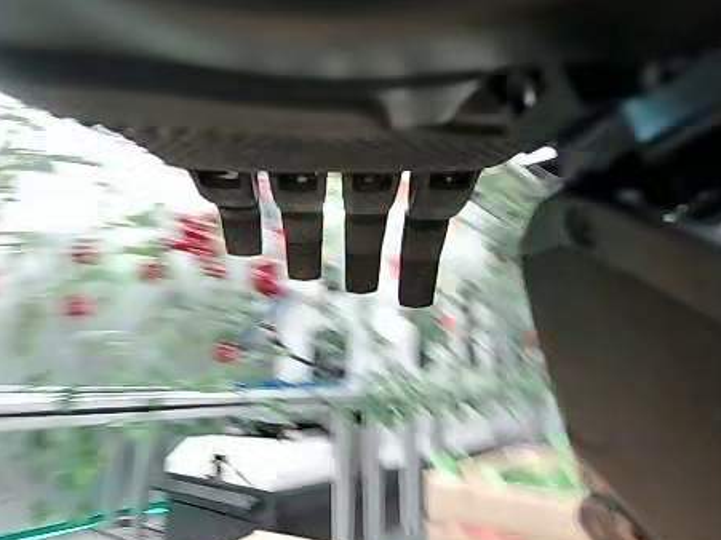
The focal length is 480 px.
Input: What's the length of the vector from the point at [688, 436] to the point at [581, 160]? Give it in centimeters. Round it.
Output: Approximately 4 centimeters
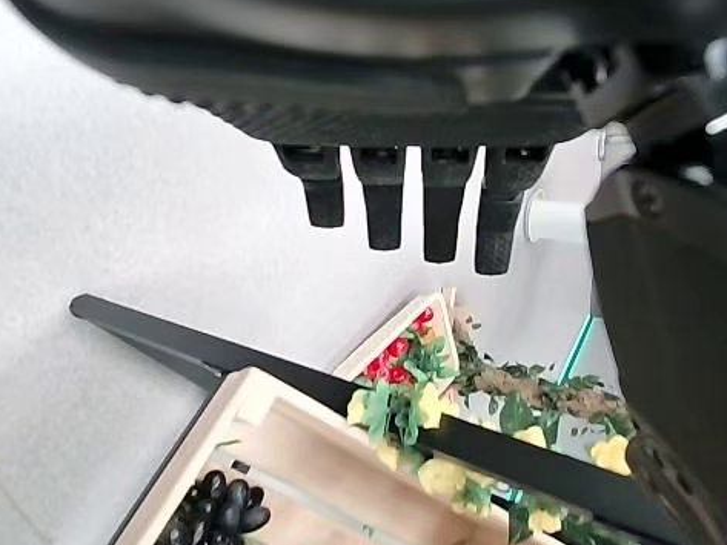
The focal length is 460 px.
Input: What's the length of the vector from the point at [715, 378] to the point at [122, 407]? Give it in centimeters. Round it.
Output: Approximately 77 centimeters
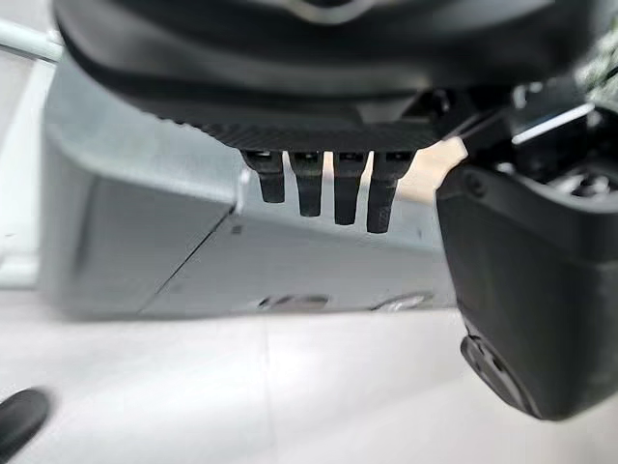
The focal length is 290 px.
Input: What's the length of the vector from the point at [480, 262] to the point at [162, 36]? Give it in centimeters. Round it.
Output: Approximately 8 centimeters
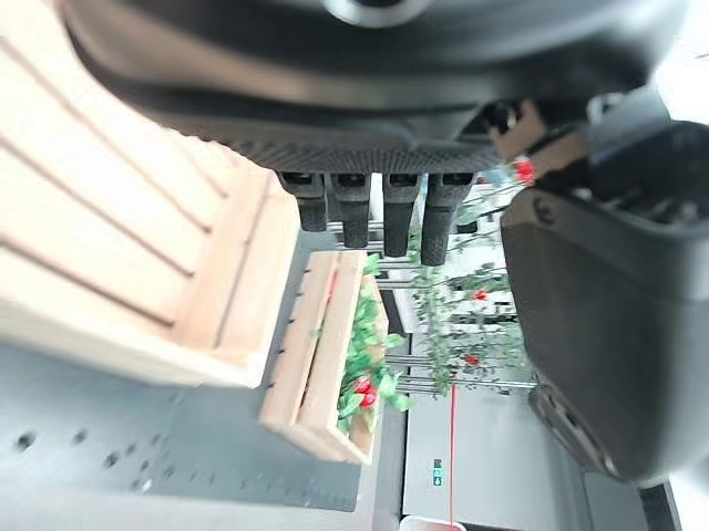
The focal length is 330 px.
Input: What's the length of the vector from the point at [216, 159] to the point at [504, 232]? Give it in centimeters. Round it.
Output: Approximately 49 centimeters
